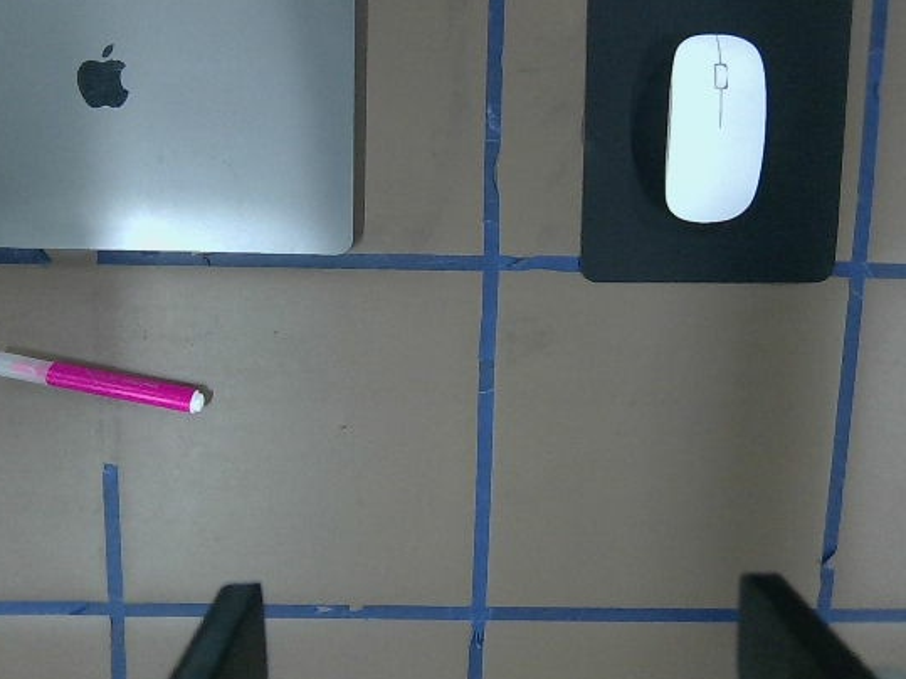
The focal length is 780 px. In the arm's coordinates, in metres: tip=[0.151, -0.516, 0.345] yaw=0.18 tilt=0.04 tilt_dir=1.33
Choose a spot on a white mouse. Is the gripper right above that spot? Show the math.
White mouse: at (716, 113)
Spot straight below the gripper: (450, 362)
Gap right in the picture ~ 0.163 m
Gap up in the picture ~ 0.150 m
Picture right, in the arm's axes = (cos(yaw), sin(yaw)) = (cos(0.18), sin(0.18)) = (0.984, 0.179)
Picture up, in the arm's axes = (-sin(yaw), cos(yaw)) = (-0.179, 0.984)
Move = gap right * picture right + gap up * picture up = 0.163 * (0.984, 0.179) + 0.150 * (-0.179, 0.984) = (0.134, 0.177) m
Target = tip + move = (0.151, -0.516) + (0.134, 0.177) = (0.285, -0.339) m
Length of the move = sqrt(0.134**2 + 0.177**2) = 0.222 m
Lined up (within 0.02 m)? 0.222 >= 0.02, so no
